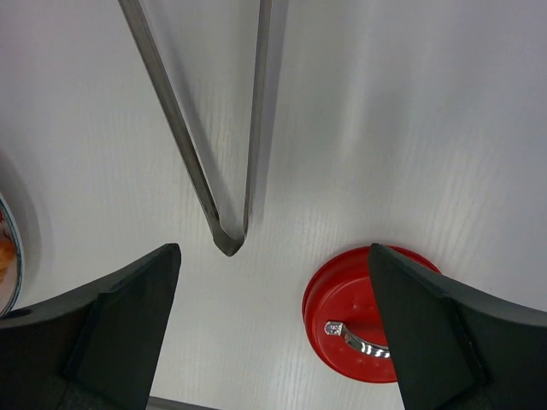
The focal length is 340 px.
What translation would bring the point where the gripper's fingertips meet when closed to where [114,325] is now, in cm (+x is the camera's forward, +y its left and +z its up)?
(-5.8, 4.3, -1.3)

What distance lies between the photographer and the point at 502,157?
0.206 m

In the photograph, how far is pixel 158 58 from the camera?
208 mm

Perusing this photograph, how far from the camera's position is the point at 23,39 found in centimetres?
21.3

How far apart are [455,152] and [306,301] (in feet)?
0.476

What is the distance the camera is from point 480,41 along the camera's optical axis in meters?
0.186

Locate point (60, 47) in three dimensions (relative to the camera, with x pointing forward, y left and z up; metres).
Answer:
(0.212, 0.139, 0.103)

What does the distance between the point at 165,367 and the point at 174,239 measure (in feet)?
0.422

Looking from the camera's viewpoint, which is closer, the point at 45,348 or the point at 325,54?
the point at 45,348

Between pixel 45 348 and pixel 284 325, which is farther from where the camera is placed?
pixel 284 325

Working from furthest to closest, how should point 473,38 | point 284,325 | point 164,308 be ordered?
point 284,325 → point 473,38 → point 164,308

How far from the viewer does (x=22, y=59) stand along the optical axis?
8.54 inches

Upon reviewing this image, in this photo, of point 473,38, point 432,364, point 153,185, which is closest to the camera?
point 432,364

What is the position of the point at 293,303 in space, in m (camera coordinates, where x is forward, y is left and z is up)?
(0.258, -0.013, -0.073)

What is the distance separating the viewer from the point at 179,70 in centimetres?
20.9

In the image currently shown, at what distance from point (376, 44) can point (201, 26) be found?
0.104 meters

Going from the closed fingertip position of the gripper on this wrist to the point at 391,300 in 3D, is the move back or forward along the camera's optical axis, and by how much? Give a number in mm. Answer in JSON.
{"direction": "back", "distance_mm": 27}

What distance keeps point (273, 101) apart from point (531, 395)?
187 millimetres

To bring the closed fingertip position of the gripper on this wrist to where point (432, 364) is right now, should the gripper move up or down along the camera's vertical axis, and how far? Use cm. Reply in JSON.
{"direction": "down", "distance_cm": 2.3}

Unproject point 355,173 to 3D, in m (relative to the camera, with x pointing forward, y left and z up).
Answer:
(0.219, -0.052, 0.023)

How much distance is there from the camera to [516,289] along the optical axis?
235 mm

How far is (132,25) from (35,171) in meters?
0.130

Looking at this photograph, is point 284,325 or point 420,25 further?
point 284,325

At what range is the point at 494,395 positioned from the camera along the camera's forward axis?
67 mm

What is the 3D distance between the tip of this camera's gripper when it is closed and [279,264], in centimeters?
10.1

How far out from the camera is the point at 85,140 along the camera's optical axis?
23.1 centimetres

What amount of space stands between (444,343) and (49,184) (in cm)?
27.1
